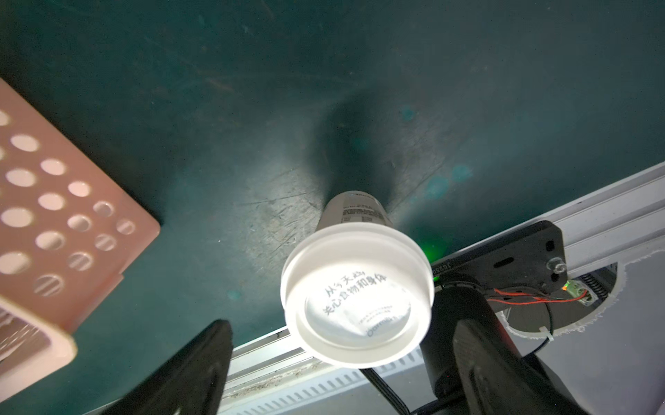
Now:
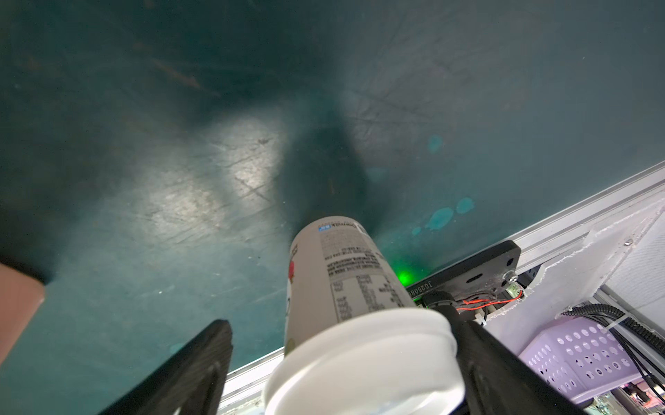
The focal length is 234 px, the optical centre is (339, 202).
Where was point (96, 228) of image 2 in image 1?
[184, 187]
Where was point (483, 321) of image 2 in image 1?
[549, 335]
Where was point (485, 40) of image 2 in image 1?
[430, 17]
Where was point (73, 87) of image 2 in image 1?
[173, 100]
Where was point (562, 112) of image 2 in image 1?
[557, 64]
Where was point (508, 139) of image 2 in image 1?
[495, 100]
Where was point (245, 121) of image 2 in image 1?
[258, 109]
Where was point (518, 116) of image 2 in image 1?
[496, 75]
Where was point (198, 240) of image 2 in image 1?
[238, 199]
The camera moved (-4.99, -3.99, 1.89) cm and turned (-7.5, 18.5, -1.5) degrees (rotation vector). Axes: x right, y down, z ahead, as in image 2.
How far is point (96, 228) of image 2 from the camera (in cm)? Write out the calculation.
Same point in image 1: (184, 187)
Lens distortion: small
Corrected for the turn = (184, 187) rotated by (7.5, -18.5, 1.5) degrees = (34, 137)
Shift in y = 137 - 228 = -91 px
Pixels from centre = 137 - 202 = -65 px
Depth = (focal length * move down - pixels from centre * move ahead) / shift = (234 * (-3.99) - (-65) * 1.89) / (-91) = (-933.66 - (-122.85)) / (-91) = -810.81 / (-91) = 8.9 cm
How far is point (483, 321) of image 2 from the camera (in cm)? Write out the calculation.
Same point in image 1: (549, 335)
Lens distortion: small, but non-square pixels can throw off triangulation
Estimated depth: about 27.3 cm
